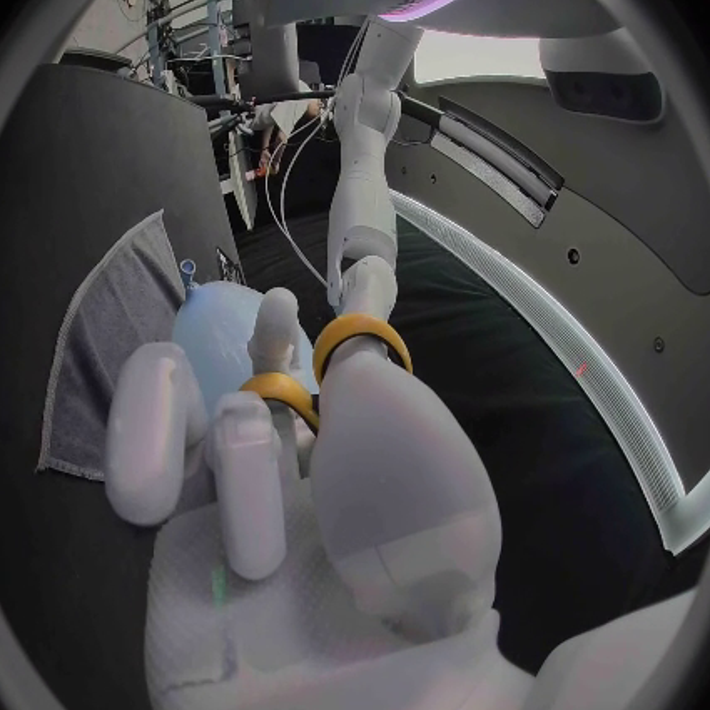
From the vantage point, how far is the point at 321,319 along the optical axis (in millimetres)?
1236

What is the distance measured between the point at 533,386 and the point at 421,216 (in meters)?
1.723

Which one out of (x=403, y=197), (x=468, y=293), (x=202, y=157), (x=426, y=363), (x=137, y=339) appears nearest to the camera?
(x=137, y=339)

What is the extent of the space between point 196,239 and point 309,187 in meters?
2.595

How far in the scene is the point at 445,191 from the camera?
176.8 centimetres

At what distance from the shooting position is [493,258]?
148.6 centimetres

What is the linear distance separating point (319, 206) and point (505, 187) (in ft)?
8.509

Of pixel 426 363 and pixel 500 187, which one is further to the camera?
pixel 426 363

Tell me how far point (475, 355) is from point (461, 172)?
1.275 meters

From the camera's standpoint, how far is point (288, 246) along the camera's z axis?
6.459 feet

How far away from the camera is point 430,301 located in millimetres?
1440

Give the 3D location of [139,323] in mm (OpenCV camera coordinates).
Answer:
(-220, -30, 165)

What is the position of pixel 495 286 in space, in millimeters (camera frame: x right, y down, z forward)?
(1087, -432, 1538)

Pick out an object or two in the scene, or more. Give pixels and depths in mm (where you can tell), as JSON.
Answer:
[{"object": "balloon", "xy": [229, 329], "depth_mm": 177}, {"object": "towel", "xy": [106, 336]}]

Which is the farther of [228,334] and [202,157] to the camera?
[202,157]

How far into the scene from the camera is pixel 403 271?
1663 mm

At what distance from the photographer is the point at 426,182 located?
6.397ft

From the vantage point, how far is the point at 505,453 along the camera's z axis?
80.0 cm
